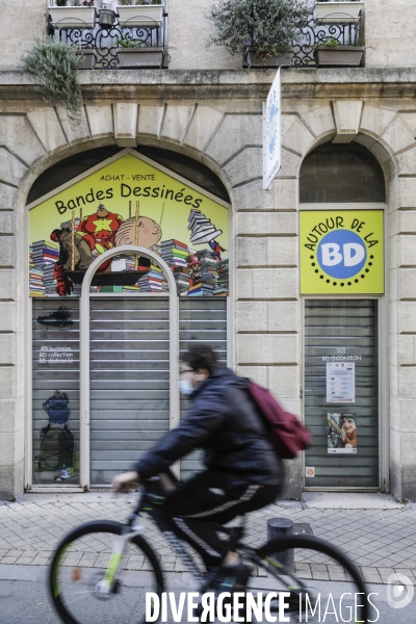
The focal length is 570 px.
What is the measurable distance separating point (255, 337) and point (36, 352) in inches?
118

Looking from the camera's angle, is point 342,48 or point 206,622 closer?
point 206,622

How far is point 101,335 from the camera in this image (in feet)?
25.7

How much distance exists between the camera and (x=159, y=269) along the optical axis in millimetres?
7816

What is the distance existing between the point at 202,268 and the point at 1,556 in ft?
13.8

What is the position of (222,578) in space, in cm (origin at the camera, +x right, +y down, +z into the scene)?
(9, 162, 348)

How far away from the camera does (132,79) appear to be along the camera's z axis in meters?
7.30

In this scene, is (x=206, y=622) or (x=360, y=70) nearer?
(x=206, y=622)

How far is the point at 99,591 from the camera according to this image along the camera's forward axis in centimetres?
359

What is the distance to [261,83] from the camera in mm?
7332

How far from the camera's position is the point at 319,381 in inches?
307

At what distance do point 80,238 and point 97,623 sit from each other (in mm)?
5207

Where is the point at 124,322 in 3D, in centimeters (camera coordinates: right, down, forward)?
(-115, 15, 784)

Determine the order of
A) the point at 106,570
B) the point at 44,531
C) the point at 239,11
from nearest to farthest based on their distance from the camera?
the point at 106,570 → the point at 44,531 → the point at 239,11

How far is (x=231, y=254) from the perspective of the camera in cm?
773

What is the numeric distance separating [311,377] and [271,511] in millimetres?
1885

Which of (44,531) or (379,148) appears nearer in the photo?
(44,531)

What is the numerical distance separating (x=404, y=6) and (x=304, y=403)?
5508 mm

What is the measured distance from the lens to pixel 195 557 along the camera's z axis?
3.78m

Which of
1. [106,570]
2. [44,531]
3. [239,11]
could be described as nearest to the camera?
[106,570]

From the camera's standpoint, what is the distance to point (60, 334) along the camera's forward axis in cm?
782

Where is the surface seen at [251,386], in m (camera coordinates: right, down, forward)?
(0.27, 0.46, 3.54)

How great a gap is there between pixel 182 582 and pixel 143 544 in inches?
62.3
